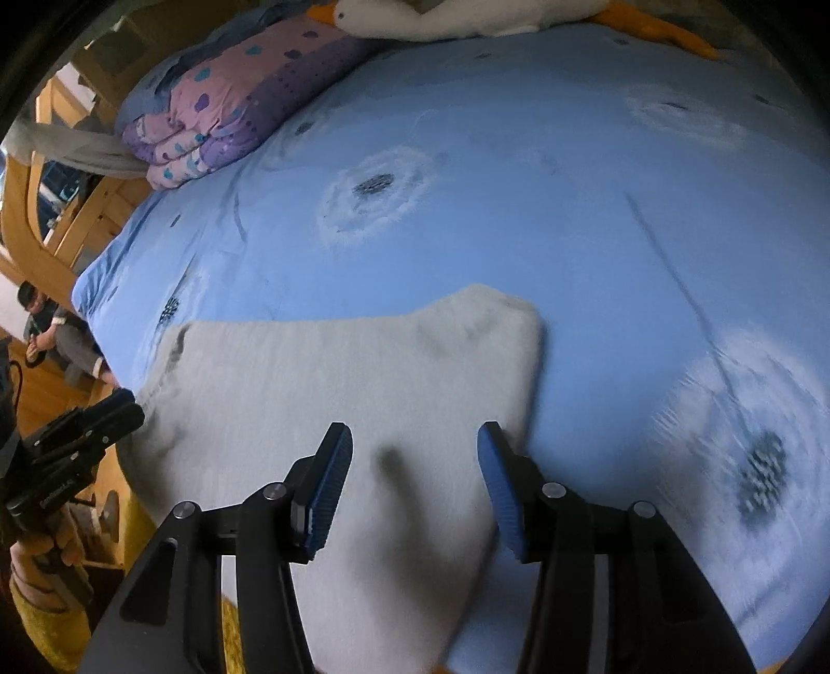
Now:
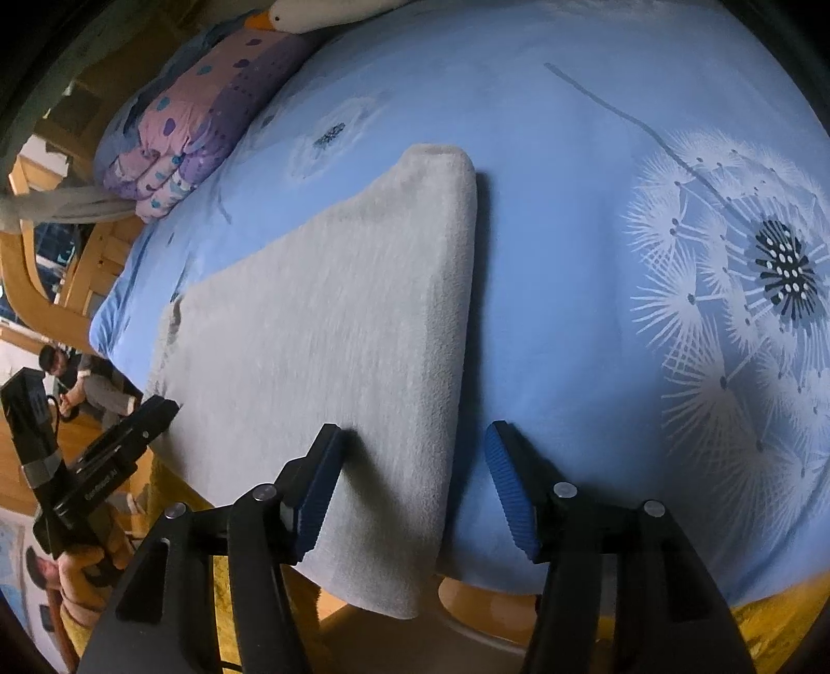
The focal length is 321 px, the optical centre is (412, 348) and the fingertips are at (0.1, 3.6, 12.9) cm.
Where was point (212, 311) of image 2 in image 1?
[222, 365]
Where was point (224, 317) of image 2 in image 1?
[236, 383]
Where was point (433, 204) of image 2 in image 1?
[497, 367]
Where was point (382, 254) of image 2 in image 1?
[434, 402]
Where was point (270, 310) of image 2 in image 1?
[296, 415]
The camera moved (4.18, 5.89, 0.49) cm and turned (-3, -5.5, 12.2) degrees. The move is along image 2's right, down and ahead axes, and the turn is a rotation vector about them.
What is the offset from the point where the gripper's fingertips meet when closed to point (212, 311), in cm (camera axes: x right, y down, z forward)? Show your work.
In image 1: (222, 365)
Lens distortion: too large to triangulate
Depth by eye: about 21.2 cm
Right of the camera: about -15.4 cm
Down from the camera: about -2.8 cm
From the fingertips = (right, down, depth) - fingertips = (-15.4, -2.8, 21.2) - (0.1, 3.6, 12.9) = (-15.5, -6.4, 8.3) cm
Between the fingers? no
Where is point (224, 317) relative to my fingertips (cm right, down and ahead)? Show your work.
In image 1: (236, 383)
Lens distortion: too large to triangulate
Depth by eye: about 20.0 cm
Right of the camera: about -13.4 cm
Down from the camera: about -2.3 cm
From the fingertips = (right, down, depth) - fingertips = (-13.4, -2.3, 20.0) - (0.1, 3.6, 12.9) = (-13.5, -5.9, 7.1) cm
Between the fingers? no
